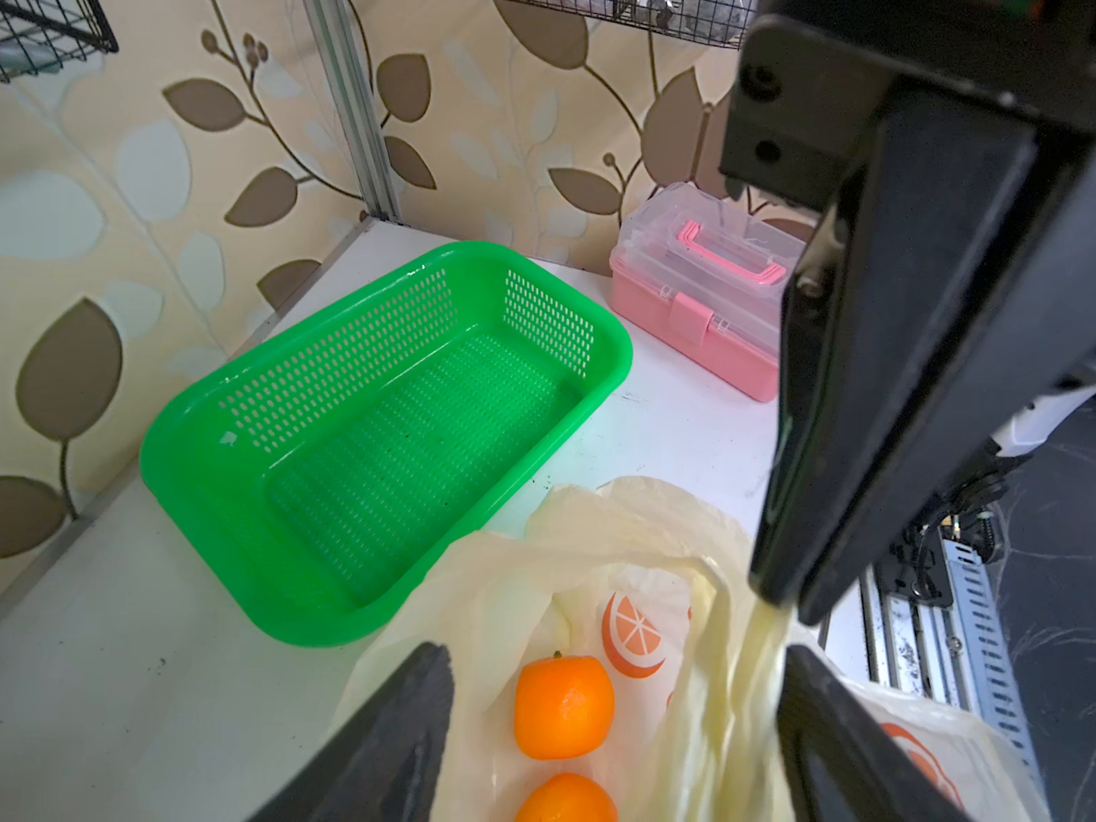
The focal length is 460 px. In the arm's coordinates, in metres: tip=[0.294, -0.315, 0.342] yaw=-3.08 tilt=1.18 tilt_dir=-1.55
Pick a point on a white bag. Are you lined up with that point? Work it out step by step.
White bag: pixel (707, 768)
Going straight down, the gripper lands at: (582, 779)
Gap right in the image ≈ 0.020 m
Gap up in the image ≈ -0.015 m (measured in the arm's xy plane; from this camera angle, the point appears above the landing spot)
Image right, in the arm's axes = (cos(yaw), sin(yaw)) = (cos(-3.08), sin(-3.08)) = (-0.998, -0.062)
Image up, in the arm's axes = (-sin(yaw), cos(yaw)) = (0.062, -0.998)
Move = gap right × image right + gap up × image up = 0.020 × (-0.998, -0.062) + (-0.015) × (0.062, -0.998) = (-0.021, 0.014) m
New position = tip + move = (0.294, -0.315) + (-0.021, 0.014) = (0.273, -0.301) m
Length of the move = √((-0.021)² + 0.014²) = 0.025 m
Lined up (within 0.02 m)? 0.025 ≥ 0.02, so no
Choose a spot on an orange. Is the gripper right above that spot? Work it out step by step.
Orange: pixel (564, 690)
Going straight down, the gripper lands at: (582, 779)
Gap right in the image ≈ -0.015 m
Gap up in the image ≈ 0.046 m
Image right, in the arm's axes = (cos(yaw), sin(yaw)) = (cos(-3.08), sin(-3.08)) = (-0.998, -0.062)
Image up, in the arm's axes = (-sin(yaw), cos(yaw)) = (0.062, -0.998)
Move = gap right × image right + gap up × image up = -0.015 × (-0.998, -0.062) + 0.046 × (0.062, -0.998) = (0.018, -0.045) m
New position = tip + move = (0.294, -0.315) + (0.018, -0.045) = (0.312, -0.360) m
Length of the move = √(0.018² + (-0.045)²) = 0.048 m
Lined up (within 0.02 m)? 0.048 ≥ 0.02, so no
